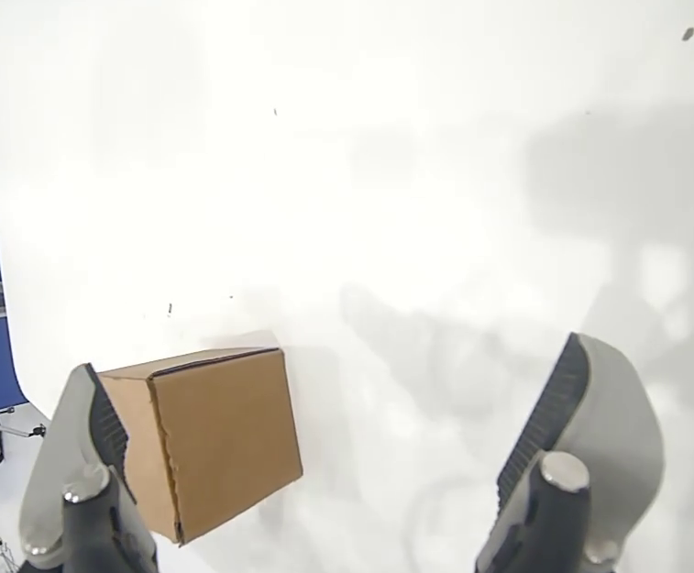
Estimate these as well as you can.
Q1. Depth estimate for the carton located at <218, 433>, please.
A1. 20.8cm

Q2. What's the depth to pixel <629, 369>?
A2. 8.6cm

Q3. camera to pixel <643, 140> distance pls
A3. 14.7cm

